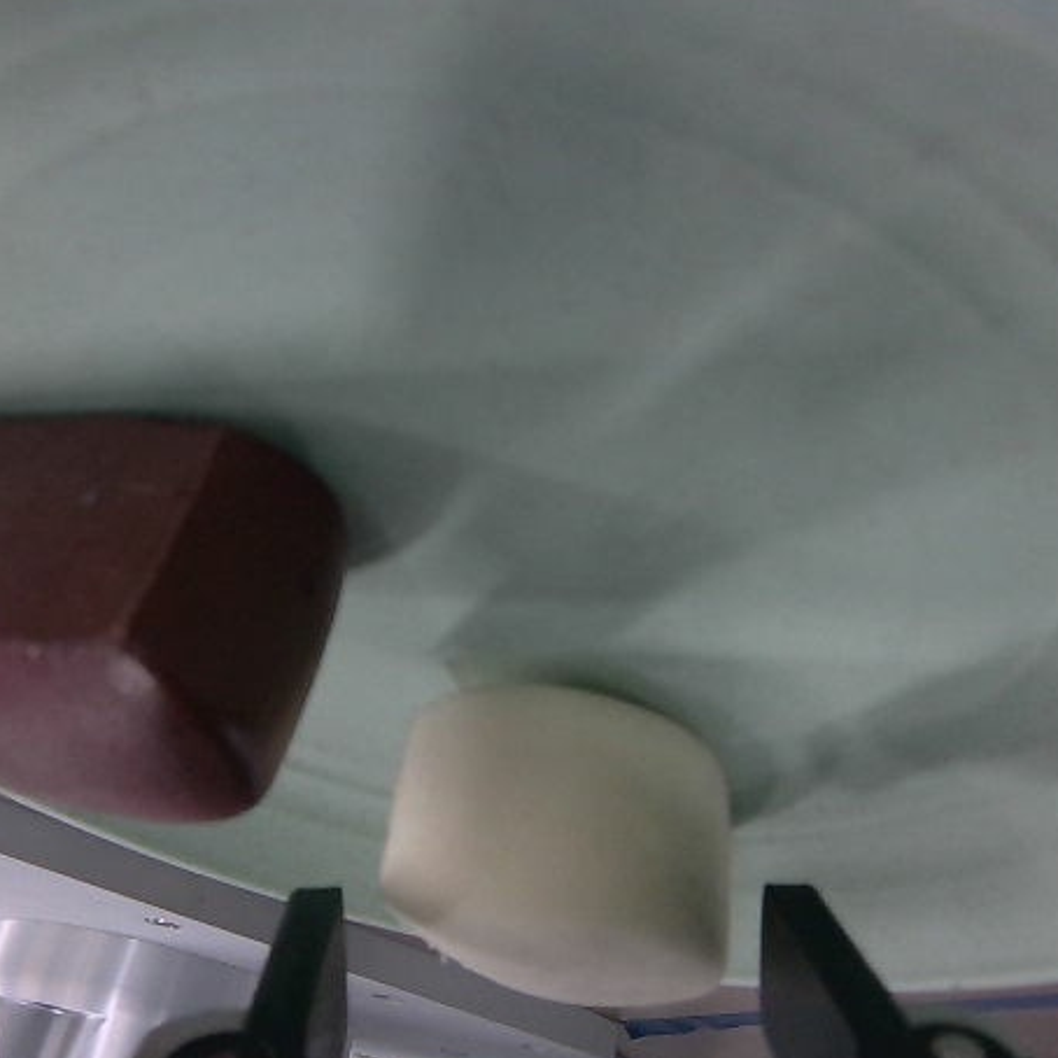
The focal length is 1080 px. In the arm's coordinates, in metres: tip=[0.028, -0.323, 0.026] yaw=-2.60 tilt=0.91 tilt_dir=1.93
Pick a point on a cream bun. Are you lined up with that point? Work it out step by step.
Cream bun: pixel (565, 844)
Spot straight below the gripper: (548, 943)
Error right in the image ≈ 0.000 m
Error up in the image ≈ 0.028 m
Image right, in the arm's axes = (cos(yaw), sin(yaw)) = (cos(-2.60), sin(-2.60)) = (-0.857, -0.516)
Image up, in the arm's axes = (-sin(yaw), cos(yaw)) = (0.516, -0.857)
Move = error right · image right + error up · image up = 0.000 · (-0.857, -0.516) + 0.028 · (0.516, -0.857) = (0.014, -0.024) m
Target = tip + move = (0.028, -0.323) + (0.014, -0.024) = (0.042, -0.347) m
Length of the move = √(0.014² + (-0.024)²) = 0.028 m
Lined up (within 0.02 m)? 0.028 ≥ 0.02, so no
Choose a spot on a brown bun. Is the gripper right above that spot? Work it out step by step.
Brown bun: pixel (89, 609)
Spot straight below the gripper: (548, 943)
Error right in the image ≈ -0.049 m
Error up in the image ≈ 0.079 m
Image right, in the arm's axes = (cos(yaw), sin(yaw)) = (cos(-2.60), sin(-2.60)) = (-0.857, -0.516)
Image up, in the arm's axes = (-sin(yaw), cos(yaw)) = (0.516, -0.857)
Move = error right · image right + error up · image up = -0.049 · (-0.857, -0.516) + 0.079 · (0.516, -0.857) = (0.083, -0.042) m
Target = tip + move = (0.028, -0.323) + (0.083, -0.042) = (0.111, -0.365) m
Length of the move = √(0.083² + (-0.042)²) = 0.093 m
Lined up (within 0.02 m)? 0.093 ≥ 0.02, so no
